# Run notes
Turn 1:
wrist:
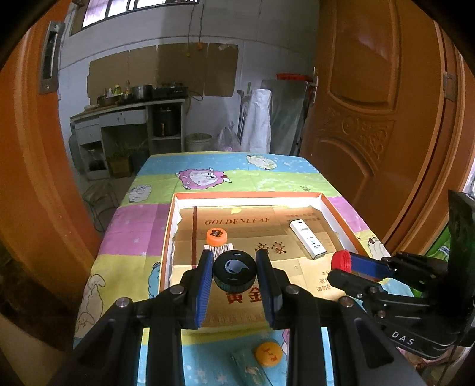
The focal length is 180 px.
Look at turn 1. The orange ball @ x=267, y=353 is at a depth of 14.3 centimetres.
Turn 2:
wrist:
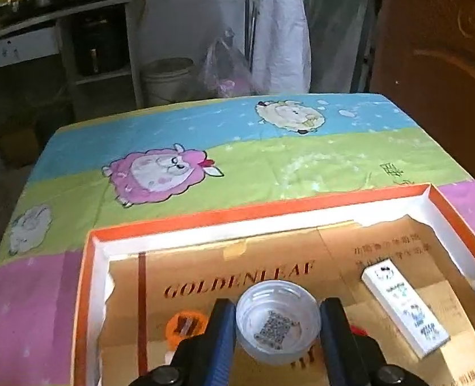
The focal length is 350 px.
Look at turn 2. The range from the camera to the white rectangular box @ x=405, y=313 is 20.2 centimetres.
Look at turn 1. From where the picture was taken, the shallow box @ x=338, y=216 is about 30.6 centimetres away.
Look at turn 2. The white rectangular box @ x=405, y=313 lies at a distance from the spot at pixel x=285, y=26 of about 129.9 centimetres.
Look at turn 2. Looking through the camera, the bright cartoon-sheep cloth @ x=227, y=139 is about 41.7 centimetres away.
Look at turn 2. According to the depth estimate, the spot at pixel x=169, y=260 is 26.9 centimetres from the camera.
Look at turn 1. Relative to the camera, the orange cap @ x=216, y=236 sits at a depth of 25.7 centimetres.
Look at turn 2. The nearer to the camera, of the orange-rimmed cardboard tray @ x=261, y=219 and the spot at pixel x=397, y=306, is the spot at pixel x=397, y=306.
